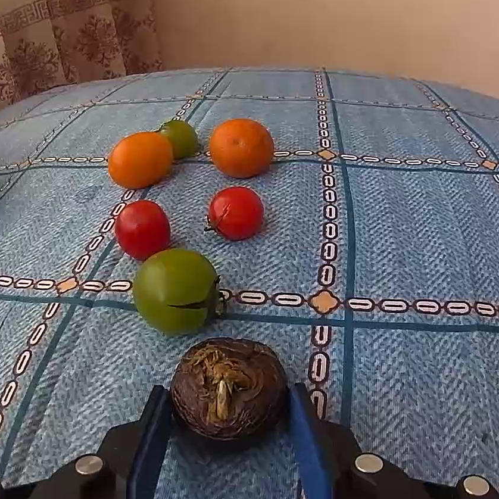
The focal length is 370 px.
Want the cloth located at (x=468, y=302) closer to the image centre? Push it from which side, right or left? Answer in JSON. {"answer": "right"}
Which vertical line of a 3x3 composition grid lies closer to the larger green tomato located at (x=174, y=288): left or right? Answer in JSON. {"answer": "left"}
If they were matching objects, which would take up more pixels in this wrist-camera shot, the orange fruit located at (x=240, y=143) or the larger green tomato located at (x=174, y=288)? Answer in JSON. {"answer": "the larger green tomato"}
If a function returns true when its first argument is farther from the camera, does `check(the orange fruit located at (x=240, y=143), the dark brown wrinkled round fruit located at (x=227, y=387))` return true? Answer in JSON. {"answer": "yes"}
